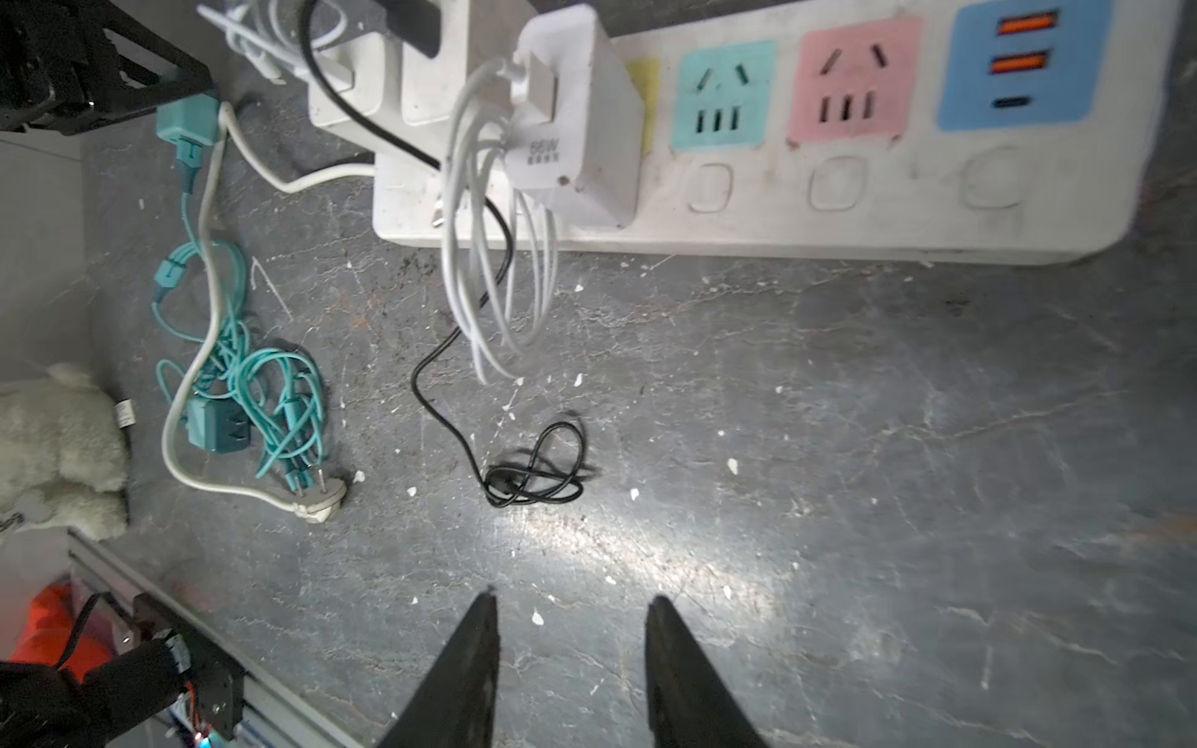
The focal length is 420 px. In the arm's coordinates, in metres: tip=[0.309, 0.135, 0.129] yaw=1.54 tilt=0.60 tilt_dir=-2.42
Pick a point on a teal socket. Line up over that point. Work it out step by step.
Teal socket: pixel (721, 95)
Spot straight below the gripper: (683, 479)
Error right in the picture ~ 0.020 m
Error up in the picture ~ 0.146 m
Picture right, in the arm's axes = (cos(yaw), sin(yaw)) = (cos(1.54), sin(1.54)) = (0.031, 1.000)
Picture up, in the arm's axes = (-sin(yaw), cos(yaw)) = (-1.000, 0.031)
Move = error right * picture right + error up * picture up = 0.020 * (0.031, 1.000) + 0.146 * (-1.000, 0.031) = (-0.145, 0.025) m
Target = tip + move = (0.309, 0.135) + (-0.145, 0.025) = (0.164, 0.160) m
Distance to move = sqrt((-0.145)**2 + 0.025**2) = 0.147 m
Lined up already (within 0.02 m)? 0.147 >= 0.02, so no
